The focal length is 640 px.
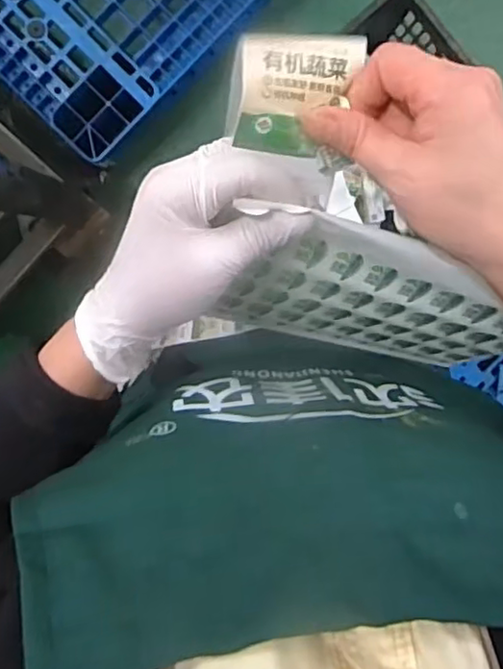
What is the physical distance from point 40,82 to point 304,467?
44.10 inches

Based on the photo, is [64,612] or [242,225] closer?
[64,612]

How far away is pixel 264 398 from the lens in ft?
1.098

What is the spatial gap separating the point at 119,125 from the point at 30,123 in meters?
0.185

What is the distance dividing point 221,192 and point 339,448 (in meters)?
0.126

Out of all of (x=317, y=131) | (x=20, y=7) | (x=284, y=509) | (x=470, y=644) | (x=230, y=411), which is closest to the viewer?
(x=470, y=644)

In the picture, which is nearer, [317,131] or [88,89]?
[317,131]

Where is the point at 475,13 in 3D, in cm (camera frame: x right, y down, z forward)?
(48.6, -69.5, 135.0)

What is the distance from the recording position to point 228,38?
1192 millimetres

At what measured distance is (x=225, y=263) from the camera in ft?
1.005

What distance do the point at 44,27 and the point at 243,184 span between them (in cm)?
107.1

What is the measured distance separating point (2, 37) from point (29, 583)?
1.179 m

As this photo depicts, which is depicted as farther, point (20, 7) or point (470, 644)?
point (20, 7)

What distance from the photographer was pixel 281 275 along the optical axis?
358mm

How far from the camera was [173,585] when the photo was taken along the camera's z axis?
0.232 metres

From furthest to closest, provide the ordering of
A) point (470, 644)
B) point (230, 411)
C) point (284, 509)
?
point (230, 411) → point (284, 509) → point (470, 644)

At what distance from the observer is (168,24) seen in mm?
1179

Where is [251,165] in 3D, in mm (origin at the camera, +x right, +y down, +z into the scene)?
(0, -78, 290)

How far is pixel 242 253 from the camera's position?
30.8 centimetres

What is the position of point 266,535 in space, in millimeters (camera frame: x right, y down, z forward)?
(6, 76, 246)

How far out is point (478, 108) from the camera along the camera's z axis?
0.828 ft

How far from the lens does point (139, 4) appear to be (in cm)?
117.0

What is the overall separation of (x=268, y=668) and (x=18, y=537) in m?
0.113
